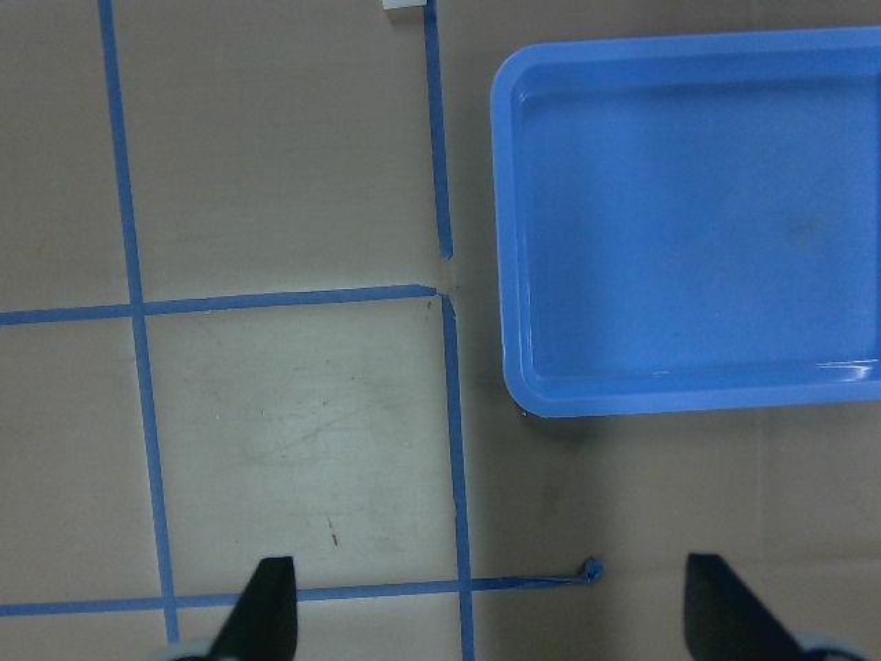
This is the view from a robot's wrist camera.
What's the planar correction from the current tool axis to the blue tray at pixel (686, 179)?
Options: 6.7 inches to the left / 5.5 inches up | 6.7 inches to the right / 5.5 inches up | 6.7 inches to the right / 5.5 inches down | 6.7 inches to the left / 5.5 inches down
Answer:
6.7 inches to the right / 5.5 inches up
how far in front of the tool tip is the blue tray, along the approach
Options: 13.3 inches | 64.5 inches | 22.5 inches | 38.1 inches
Answer:
13.3 inches
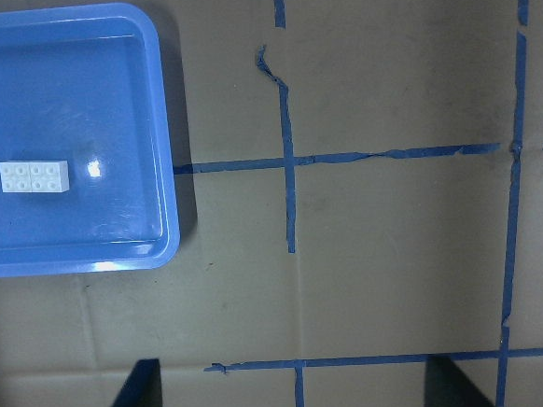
What's the planar correction from the current tool axis to the blue tray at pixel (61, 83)?
Options: 8.6 inches to the left / 6.4 inches up | 8.6 inches to the left / 6.4 inches down | 8.6 inches to the right / 6.4 inches up | 8.6 inches to the right / 6.4 inches down
Answer:
8.6 inches to the left / 6.4 inches up
how far in front of the tool tip is the blue tray, along the approach
Options: 43.1 inches | 28.2 inches | 12.1 inches | 18.5 inches
Answer:
12.1 inches
